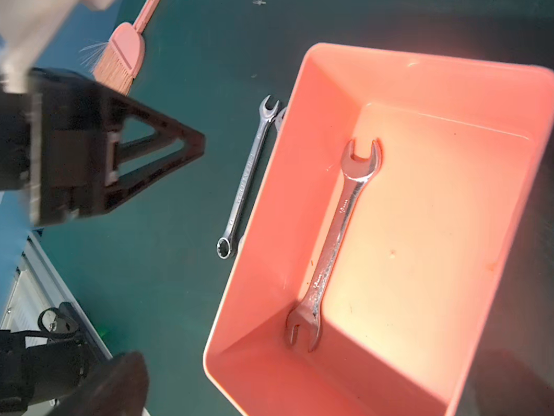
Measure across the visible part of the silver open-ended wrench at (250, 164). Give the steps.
True size ≈ 15.6 cm
Edge pixels: (222, 258), (268, 109)
Size in pixels = √((268 − 222)² + (258 − 109)²) = 156 px
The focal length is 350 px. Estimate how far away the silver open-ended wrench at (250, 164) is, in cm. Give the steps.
Depth = focal length × true size / size in pixels = 350 × 15.6 / 156 = 35.0 cm
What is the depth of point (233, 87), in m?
0.42
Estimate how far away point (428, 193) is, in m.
0.27
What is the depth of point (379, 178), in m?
0.29
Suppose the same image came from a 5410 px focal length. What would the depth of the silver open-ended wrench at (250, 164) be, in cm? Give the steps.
Depth = focal length × true size / size in pixels = 5410 × 15.6 / 156 = 541.0 cm
